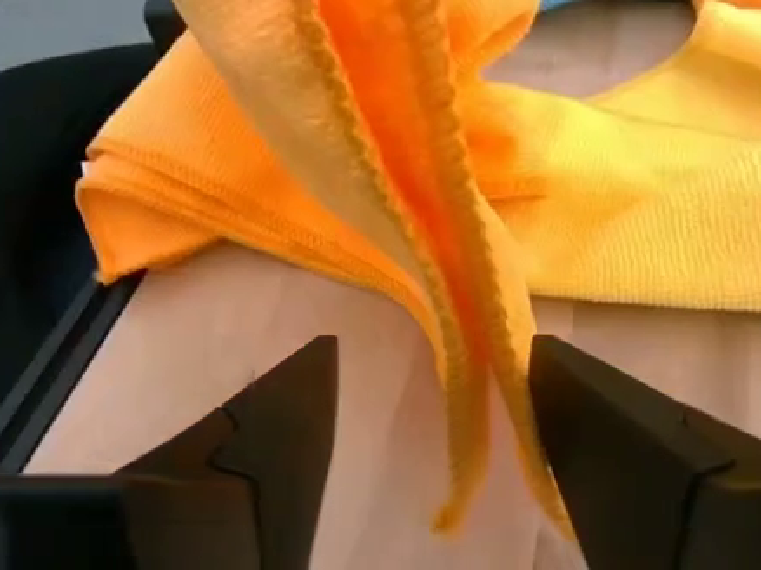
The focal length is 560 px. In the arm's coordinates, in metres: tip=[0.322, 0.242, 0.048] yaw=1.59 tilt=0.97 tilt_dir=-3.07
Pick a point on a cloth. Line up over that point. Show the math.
Cloth: pixel (751, 198)
Going straight down, the gripper lands at: (446, 434)
Error right in the picture ≈ 0.091 m
Error up in the picture ≈ 0.058 m
Picture right, in the arm's axes = (cos(yaw), sin(yaw)) = (cos(1.59), sin(1.59)) = (-0.019, 1.000)
Picture up, in the arm's axes = (-sin(yaw), cos(yaw)) = (-1.000, -0.019)
Move = error right * picture right + error up * picture up = 0.091 * (-0.019, 1.000) + 0.058 * (-1.000, -0.019) = (-0.060, 0.090) m
Target = tip + move = (0.322, 0.242) + (-0.060, 0.090) = (0.262, 0.332) m
Length of the move = sqrt((-0.060)^2 + 0.090^2) = 0.108 m
Lined up before moving (within 0.02 m)? 0.108 >= 0.02, so no
